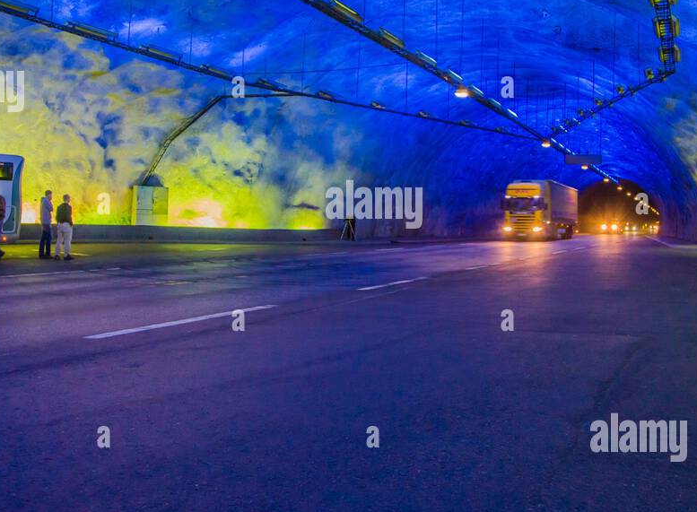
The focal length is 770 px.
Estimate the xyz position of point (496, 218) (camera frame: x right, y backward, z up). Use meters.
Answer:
(13.45, -69.05, 3.42)

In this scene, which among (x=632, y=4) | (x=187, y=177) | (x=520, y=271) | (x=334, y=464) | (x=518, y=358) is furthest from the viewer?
(x=187, y=177)

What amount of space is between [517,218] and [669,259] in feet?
77.0

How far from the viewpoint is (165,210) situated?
34964 mm

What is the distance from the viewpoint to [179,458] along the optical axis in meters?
4.16

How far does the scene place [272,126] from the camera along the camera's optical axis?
1452 inches

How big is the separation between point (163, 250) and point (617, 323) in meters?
20.7

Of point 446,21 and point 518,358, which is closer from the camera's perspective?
point 518,358

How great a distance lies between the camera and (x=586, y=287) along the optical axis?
14744 mm

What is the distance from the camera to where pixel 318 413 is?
201 inches

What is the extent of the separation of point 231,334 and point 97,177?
1041 inches

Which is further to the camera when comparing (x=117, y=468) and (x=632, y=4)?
(x=632, y=4)

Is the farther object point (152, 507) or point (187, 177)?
point (187, 177)

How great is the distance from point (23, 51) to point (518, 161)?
44.1 m

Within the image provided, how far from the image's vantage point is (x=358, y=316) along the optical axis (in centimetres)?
1003

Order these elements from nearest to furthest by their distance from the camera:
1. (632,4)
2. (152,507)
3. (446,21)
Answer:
(152,507) → (632,4) → (446,21)

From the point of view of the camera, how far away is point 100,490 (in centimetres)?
369

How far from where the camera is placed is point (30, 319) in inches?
361

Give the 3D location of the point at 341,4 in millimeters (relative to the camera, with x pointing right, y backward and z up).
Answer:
(-188, -20825, 6876)

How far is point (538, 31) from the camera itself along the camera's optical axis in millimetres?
28654

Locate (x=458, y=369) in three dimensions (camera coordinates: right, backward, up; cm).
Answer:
(96, -662, -99)

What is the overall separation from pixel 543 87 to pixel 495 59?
6.60m

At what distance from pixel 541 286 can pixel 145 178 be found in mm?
23768
